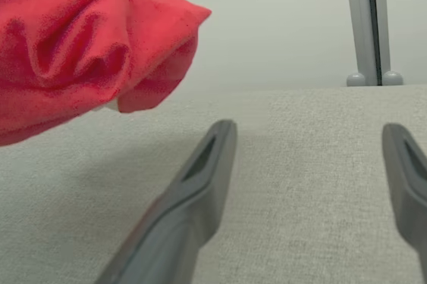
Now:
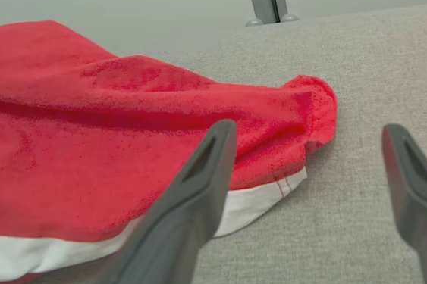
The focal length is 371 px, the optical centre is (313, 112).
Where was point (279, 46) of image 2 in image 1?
[402, 115]
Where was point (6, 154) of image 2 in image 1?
hidden
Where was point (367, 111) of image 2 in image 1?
out of view
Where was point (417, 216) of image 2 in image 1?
on the gripper
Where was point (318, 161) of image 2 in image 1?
out of view
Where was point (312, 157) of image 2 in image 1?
out of view
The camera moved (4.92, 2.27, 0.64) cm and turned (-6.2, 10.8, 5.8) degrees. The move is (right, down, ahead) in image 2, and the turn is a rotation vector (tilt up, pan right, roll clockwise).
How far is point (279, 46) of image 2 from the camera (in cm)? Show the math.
Match in image 1: (402, 115)
Lens distortion: small
With the camera's turn undone = (402, 115) rotated by (6.2, -10.8, -5.8) degrees = (329, 70)
Disparity in x = 329 - 279 = 50 px
Pixels from centre = 329 - 313 = 16 px
Depth = (focal length · move right - pixels from centre · move ahead) / disparity = (371 · 4.92 - 16 · 0.64) / 50 = (1825.32 - 10.24) / 50 = 1815.08 / 50 = 36.3 cm
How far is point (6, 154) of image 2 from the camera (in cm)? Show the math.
Match in image 1: hidden, so can't triangulate
Estimated depth ≈ 20.7 cm
